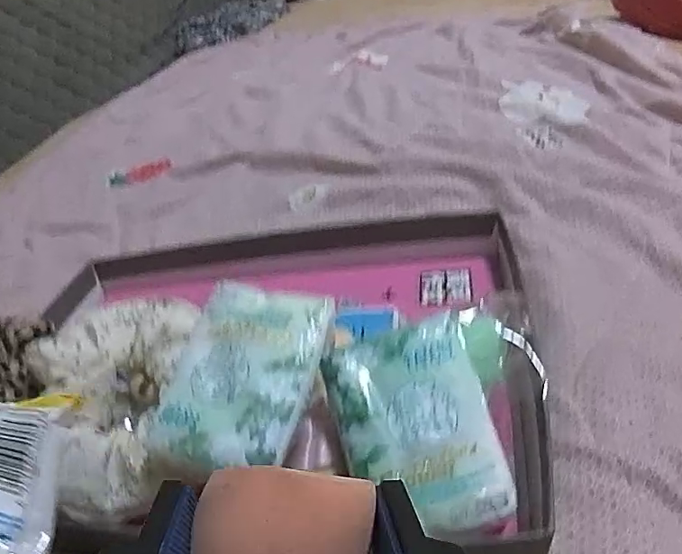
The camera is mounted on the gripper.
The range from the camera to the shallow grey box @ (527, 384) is 212 millimeters.
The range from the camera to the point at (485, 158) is 434 millimeters.
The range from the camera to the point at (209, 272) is 385 millimeters.
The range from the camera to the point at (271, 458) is 177 millimeters.
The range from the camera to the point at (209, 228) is 451 millimeters.
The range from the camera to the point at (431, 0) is 1222 millimeters.
